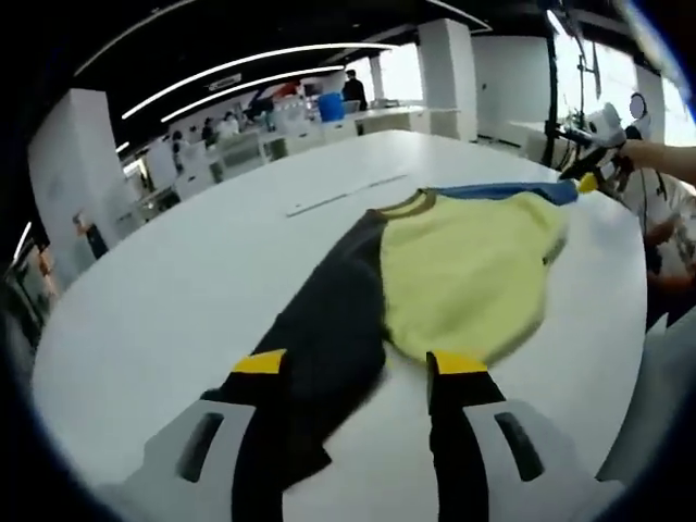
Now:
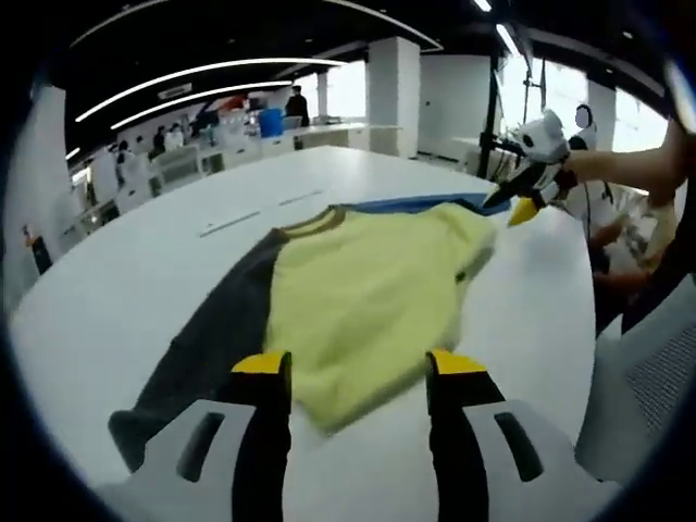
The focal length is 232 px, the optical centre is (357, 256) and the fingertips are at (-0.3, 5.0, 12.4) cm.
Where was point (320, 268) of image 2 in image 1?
[423, 247]
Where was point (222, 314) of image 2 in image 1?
[333, 289]
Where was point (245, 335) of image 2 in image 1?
[361, 307]
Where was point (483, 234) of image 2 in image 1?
[559, 223]
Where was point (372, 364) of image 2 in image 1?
[480, 334]
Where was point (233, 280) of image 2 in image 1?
[338, 257]
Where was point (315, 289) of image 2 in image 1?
[423, 267]
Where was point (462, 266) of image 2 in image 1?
[546, 251]
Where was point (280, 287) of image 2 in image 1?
[388, 264]
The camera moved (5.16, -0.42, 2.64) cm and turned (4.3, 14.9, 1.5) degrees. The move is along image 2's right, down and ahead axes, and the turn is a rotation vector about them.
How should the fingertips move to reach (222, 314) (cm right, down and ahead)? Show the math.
In image 1: (333, 289)
Lens distortion: too large to triangulate
Estimated depth ≈ 20.4 cm
Right of the camera ≈ -14.0 cm
Down from the camera ≈ 6.0 cm
Offset = (right, down, depth) − fingertips = (-14.0, 6.0, 20.4) − (-0.3, 5.0, 12.4) = (-13.7, 1.0, 8.0) cm
Is that point where the fingertips would close? no
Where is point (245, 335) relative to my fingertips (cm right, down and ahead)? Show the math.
In image 1: (361, 307)
Lens distortion: too large to triangulate
Estimated depth ≈ 18.3 cm
Right of the camera ≈ -10.2 cm
Down from the camera ≈ 7.1 cm
Offset = (right, down, depth) − fingertips = (-10.2, 7.1, 18.3) − (-0.3, 5.0, 12.4) = (-9.9, 2.1, 5.9) cm
Is that point where the fingertips would close? no
